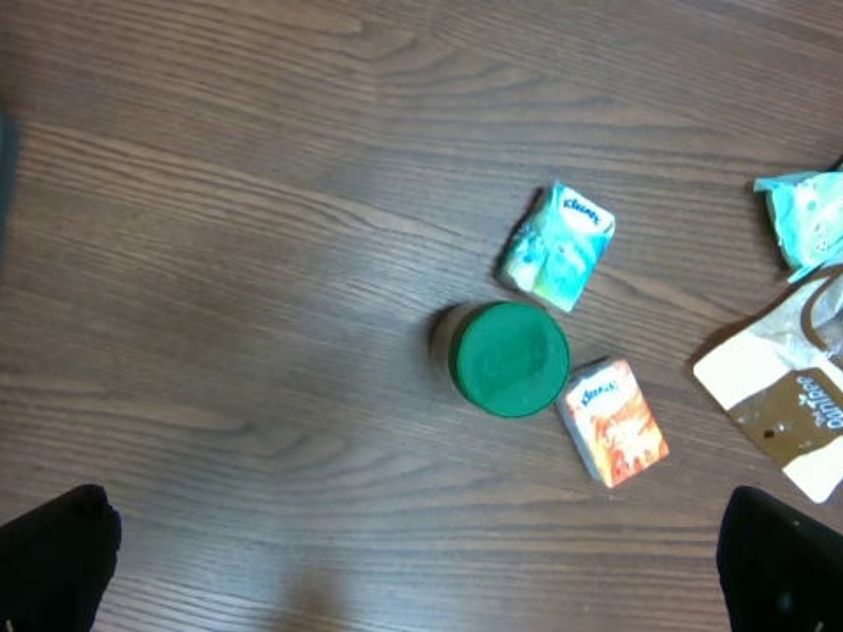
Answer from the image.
To line up with the teal packet near (819, 202), the gripper must shift right.
The side of the gripper that the green-lidded can is on is the right.
For the fingertips to be even with the green-lidded can, the arm must advance 20.4 centimetres.
